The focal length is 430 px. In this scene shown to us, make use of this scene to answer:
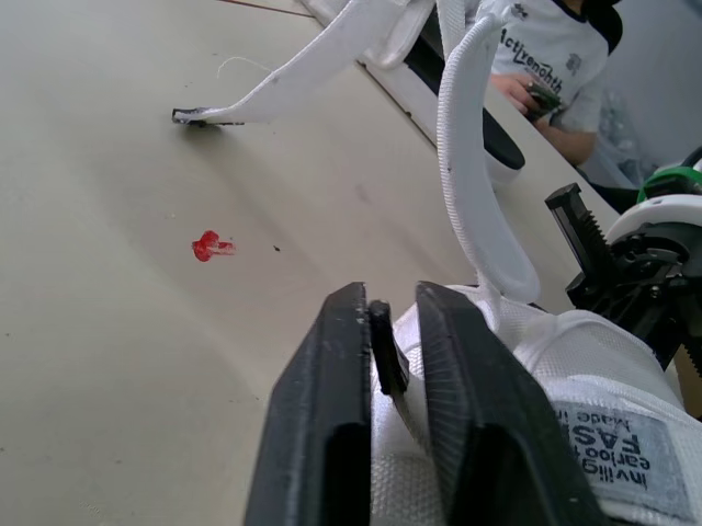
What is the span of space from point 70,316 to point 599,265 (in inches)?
7.67

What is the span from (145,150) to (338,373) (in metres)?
0.121

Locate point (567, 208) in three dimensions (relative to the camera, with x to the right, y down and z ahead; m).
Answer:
(0.092, -0.024, 0.184)

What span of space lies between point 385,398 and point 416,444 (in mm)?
10

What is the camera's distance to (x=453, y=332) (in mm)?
76

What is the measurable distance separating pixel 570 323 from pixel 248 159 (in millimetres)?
134

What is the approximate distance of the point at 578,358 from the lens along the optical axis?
11.9 centimetres

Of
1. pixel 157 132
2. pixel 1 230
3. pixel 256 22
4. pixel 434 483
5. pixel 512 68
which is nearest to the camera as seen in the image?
pixel 434 483

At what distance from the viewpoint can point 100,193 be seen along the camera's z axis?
128 millimetres

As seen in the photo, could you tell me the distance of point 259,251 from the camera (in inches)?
5.97

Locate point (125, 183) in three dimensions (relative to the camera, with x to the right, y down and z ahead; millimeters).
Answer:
(-72, -26, 135)

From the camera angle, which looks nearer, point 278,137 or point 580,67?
point 278,137

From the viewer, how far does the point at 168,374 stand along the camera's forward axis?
10.7 cm

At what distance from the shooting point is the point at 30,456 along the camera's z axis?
0.274 ft

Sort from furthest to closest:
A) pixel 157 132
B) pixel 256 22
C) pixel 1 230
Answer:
pixel 256 22 → pixel 157 132 → pixel 1 230

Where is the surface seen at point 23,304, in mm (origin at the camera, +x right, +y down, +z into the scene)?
(-76, 9, 99)

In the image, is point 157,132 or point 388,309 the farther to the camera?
point 157,132

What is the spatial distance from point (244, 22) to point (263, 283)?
0.615ft

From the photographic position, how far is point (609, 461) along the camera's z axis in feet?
0.276

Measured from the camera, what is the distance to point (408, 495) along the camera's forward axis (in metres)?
0.078

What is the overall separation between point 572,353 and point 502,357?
6.1 centimetres

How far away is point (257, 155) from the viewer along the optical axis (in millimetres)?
182

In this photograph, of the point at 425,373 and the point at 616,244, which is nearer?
the point at 425,373
